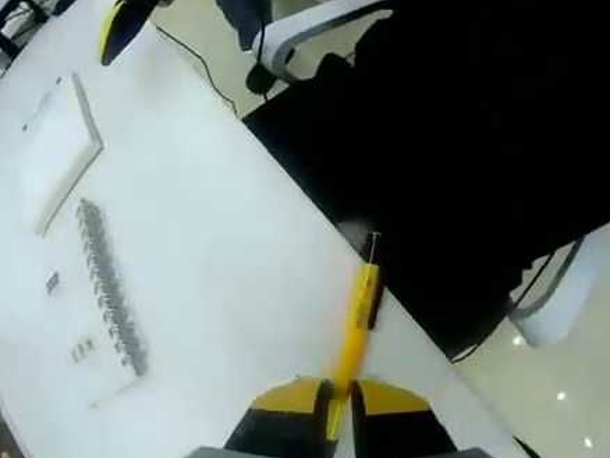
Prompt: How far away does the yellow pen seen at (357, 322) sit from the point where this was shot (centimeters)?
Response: approx. 11.5 centimeters

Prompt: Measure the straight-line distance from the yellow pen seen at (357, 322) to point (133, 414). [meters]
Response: approx. 0.143 meters

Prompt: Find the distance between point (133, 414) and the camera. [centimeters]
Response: approx. 12.5 centimeters

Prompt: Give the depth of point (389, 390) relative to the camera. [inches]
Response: approx. 3.6 inches

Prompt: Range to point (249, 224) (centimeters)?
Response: approx. 13.6 centimeters

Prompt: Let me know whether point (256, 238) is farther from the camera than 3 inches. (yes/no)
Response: yes

